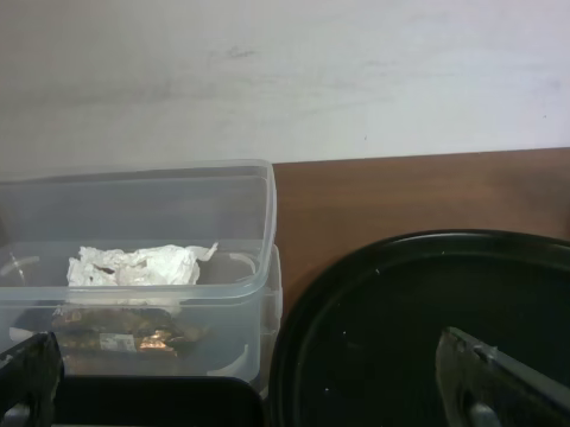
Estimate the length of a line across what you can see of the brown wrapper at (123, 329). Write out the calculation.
Real span: about 9.4 cm
Edges: (52, 325), (204, 335)
Span in pixels = sqrt((204 - 52)^2 + (335 - 325)^2) = 152 px
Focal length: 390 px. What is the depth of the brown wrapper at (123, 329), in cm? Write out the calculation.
Depth = focal length * real span / span in pixels = 390 * 9.4 / 152 = 24.1 cm
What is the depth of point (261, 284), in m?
0.217
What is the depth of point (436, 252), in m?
0.387
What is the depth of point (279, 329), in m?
0.303
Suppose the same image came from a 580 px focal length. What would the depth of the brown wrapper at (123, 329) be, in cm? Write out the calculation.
Depth = focal length * real span / span in pixels = 580 * 9.4 / 152 = 35.9 cm
